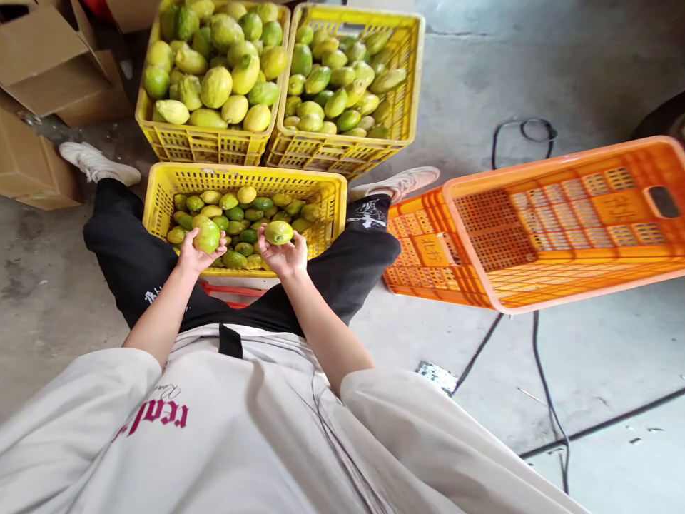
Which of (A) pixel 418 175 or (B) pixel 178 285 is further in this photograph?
(A) pixel 418 175

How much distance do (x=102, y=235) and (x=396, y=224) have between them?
0.785m

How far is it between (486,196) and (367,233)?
30.27 inches

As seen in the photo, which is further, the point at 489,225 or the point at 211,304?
the point at 489,225

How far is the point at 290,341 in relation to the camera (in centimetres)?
35.1

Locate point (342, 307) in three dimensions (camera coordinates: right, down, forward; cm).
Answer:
(-0.1, 12.0, 45.6)

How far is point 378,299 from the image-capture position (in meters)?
0.945

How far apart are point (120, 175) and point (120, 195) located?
148 mm

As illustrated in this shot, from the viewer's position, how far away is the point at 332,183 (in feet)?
2.081

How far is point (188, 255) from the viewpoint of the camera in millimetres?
350

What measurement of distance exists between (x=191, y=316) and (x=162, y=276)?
0.116 metres

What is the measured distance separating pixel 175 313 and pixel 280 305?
0.190 m

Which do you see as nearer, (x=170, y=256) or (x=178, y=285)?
(x=178, y=285)

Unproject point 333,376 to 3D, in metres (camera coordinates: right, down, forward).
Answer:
(-0.010, 0.207, 0.324)

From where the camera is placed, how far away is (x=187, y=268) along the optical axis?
34.7 cm

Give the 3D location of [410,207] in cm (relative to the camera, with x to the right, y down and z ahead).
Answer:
(16.4, -18.2, 78.6)

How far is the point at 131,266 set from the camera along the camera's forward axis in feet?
0.963

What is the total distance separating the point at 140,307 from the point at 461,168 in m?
1.264

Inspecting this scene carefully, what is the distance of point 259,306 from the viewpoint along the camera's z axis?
15.78 inches

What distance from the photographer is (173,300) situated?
293 mm

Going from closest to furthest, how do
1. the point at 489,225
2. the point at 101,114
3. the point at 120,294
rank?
1. the point at 120,294
2. the point at 101,114
3. the point at 489,225

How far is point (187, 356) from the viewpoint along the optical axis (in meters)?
0.207

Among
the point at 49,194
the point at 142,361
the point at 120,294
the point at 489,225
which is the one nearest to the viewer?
the point at 142,361
